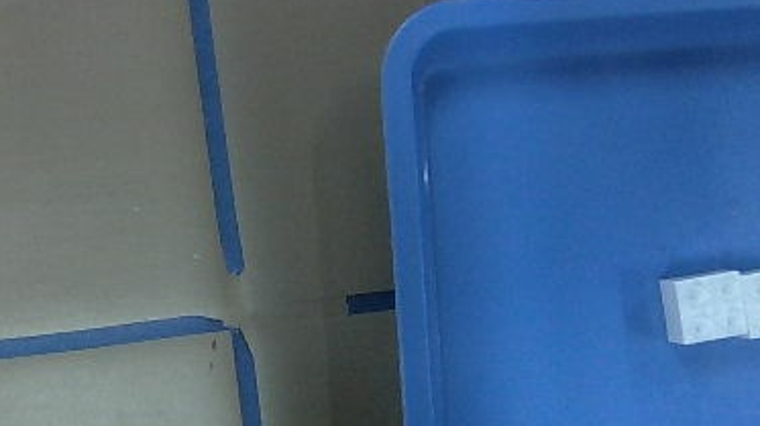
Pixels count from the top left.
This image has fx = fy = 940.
| grip width for the block at (x=699, y=304) | 3.5 centimetres. |
| direct distance the block at (x=699, y=304)–the tray at (x=595, y=143) | 9.5 centimetres. |
